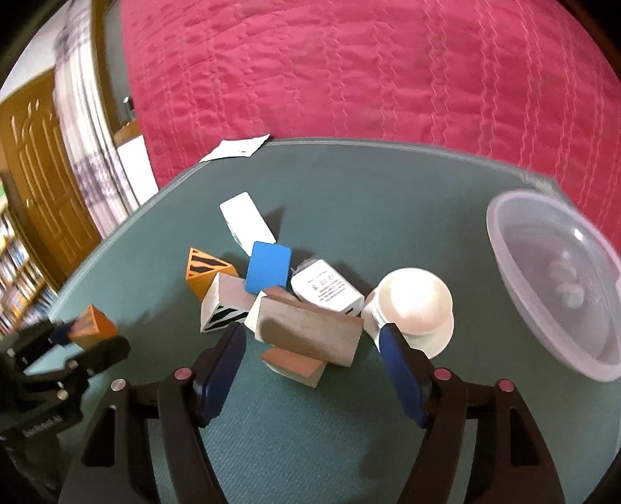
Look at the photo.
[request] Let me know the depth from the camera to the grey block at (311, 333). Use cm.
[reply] About 11.8 cm.
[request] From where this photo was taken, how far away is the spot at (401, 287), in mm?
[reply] About 142 mm.
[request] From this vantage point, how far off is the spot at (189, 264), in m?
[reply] About 0.175 m.
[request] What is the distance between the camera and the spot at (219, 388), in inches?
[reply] About 3.1 in.
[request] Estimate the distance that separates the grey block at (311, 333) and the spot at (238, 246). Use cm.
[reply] About 14.3 cm.
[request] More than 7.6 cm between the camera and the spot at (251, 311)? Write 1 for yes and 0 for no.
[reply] 1
